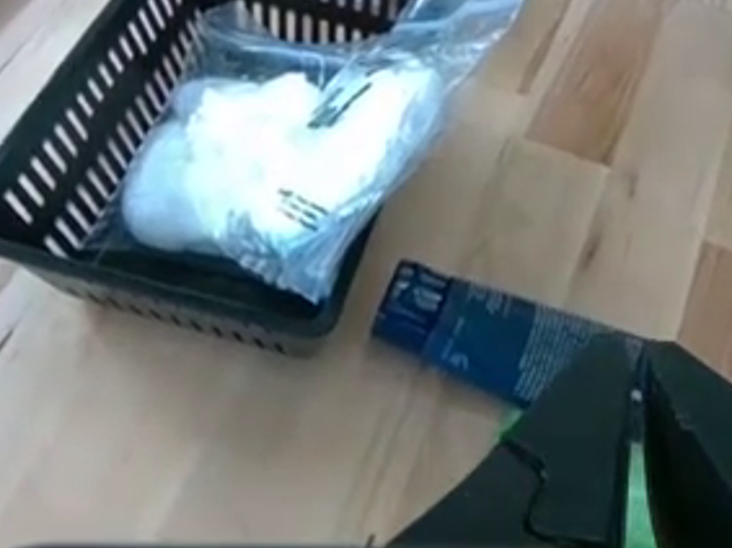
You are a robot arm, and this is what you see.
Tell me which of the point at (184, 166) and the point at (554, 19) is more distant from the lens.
The point at (554, 19).
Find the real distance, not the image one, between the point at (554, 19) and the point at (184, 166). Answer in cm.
Around 18.3 centimetres.
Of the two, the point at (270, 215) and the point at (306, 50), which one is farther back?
The point at (306, 50) is the more distant one.
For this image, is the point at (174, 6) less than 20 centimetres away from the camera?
No.
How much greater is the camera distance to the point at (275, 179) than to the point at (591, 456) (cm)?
Roughly 19.1 centimetres farther from the camera.
